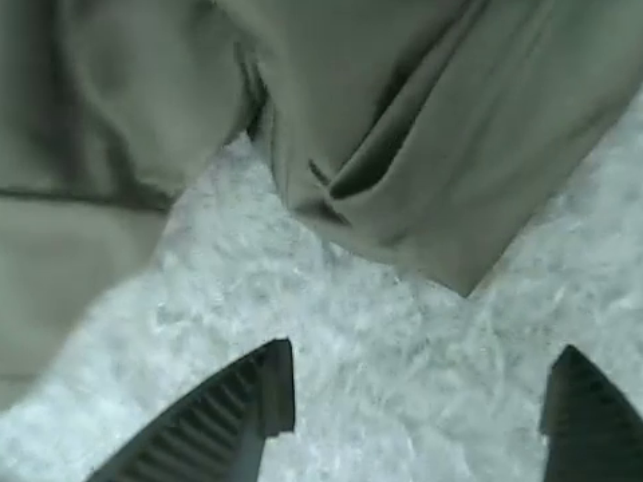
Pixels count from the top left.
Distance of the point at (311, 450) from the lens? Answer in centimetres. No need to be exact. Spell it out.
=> twenty-two centimetres
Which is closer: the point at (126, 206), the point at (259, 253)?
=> the point at (126, 206)
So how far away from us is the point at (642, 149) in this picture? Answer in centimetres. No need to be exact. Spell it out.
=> nineteen centimetres
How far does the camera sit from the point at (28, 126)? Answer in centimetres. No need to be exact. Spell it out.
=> sixteen centimetres
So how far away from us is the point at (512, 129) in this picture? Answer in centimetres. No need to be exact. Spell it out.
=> seventeen centimetres
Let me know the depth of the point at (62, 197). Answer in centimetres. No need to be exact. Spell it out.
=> sixteen centimetres
